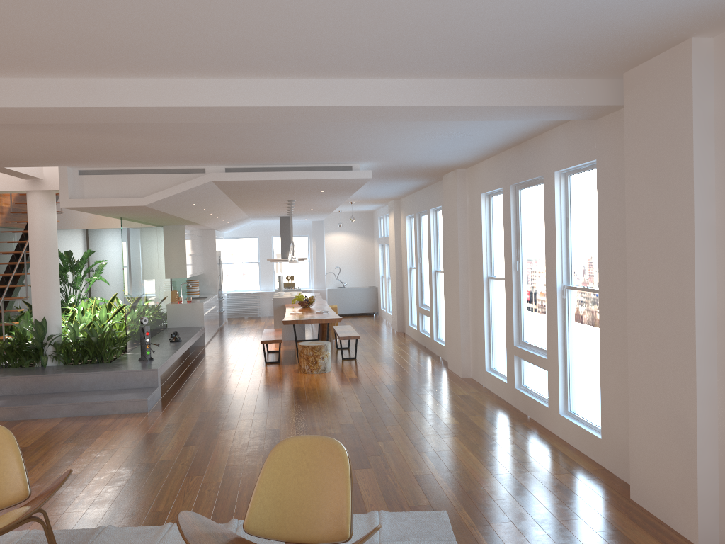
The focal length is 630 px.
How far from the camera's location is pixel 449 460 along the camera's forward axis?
5025 mm

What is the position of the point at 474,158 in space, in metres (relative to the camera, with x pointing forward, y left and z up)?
(7.13, -1.27, 1.29)

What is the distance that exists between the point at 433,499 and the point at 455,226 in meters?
4.55

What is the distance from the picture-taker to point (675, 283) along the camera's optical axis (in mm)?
3606

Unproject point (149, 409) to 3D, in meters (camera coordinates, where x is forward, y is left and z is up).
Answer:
(6.93, 2.36, -1.52)

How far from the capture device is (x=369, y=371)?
28.9ft

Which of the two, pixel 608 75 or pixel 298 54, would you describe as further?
pixel 608 75

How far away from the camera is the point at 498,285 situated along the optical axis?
285 inches

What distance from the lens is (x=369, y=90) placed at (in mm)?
4023

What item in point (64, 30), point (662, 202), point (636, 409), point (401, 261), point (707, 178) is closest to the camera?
point (64, 30)

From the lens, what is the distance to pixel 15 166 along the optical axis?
6.69 meters

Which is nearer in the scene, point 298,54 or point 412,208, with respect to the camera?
point 298,54

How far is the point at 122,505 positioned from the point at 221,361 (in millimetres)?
5712

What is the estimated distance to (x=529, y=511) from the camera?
4.03 m

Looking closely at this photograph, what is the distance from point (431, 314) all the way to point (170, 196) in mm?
4930

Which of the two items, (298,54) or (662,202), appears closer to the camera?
(298,54)

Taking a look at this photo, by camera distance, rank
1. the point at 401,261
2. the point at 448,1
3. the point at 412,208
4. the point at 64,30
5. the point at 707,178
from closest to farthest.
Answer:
the point at 448,1 < the point at 64,30 < the point at 707,178 < the point at 412,208 < the point at 401,261

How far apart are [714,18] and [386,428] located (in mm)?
4258

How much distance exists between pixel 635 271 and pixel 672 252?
16.3 inches

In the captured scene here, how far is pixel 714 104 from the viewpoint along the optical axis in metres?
3.42

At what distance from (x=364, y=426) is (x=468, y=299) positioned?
2.71 m

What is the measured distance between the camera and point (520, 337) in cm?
657

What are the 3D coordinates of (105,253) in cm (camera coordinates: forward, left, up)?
(1214, 498, 35)
